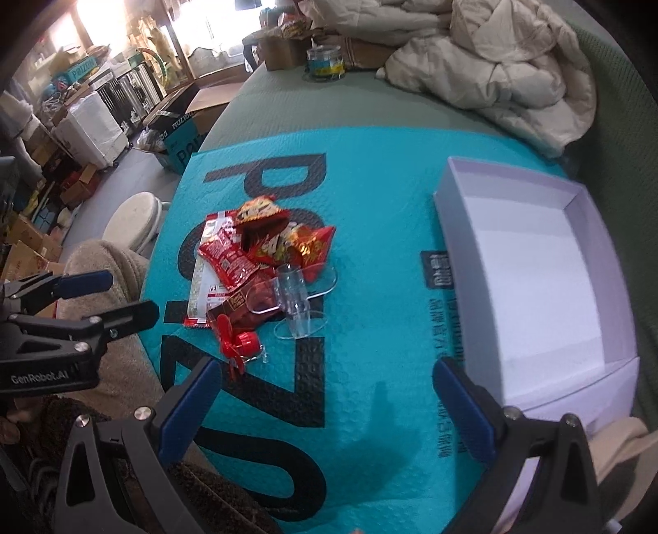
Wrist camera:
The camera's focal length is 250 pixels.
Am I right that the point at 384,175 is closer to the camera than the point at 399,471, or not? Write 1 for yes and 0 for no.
0

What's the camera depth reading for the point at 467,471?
14.2cm

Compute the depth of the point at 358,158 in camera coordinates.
28.4cm

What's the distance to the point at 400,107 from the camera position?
34.6cm

